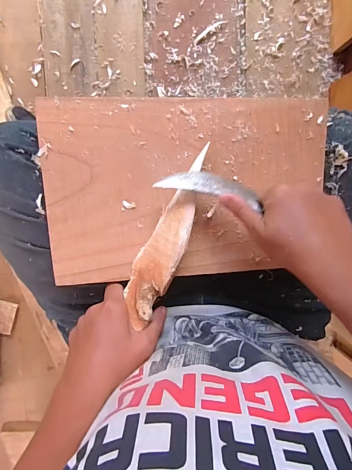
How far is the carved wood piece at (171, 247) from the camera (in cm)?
37.7
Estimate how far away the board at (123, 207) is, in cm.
39.3
